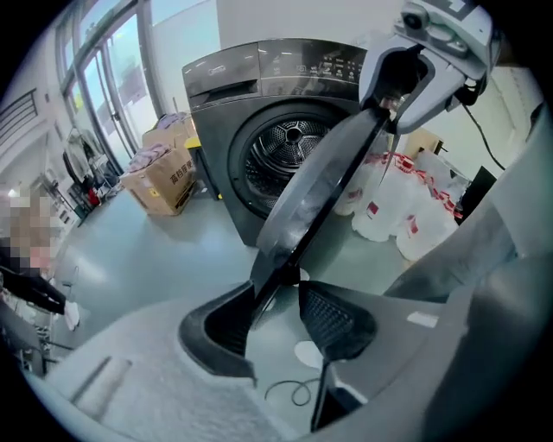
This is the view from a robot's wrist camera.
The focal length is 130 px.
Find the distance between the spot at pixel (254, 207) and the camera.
53.8 centimeters
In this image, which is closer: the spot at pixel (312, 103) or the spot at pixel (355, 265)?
the spot at pixel (312, 103)
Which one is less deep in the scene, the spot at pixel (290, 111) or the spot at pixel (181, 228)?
the spot at pixel (290, 111)
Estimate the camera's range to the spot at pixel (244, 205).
52.7 centimeters
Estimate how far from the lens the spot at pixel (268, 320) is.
54.1 centimeters
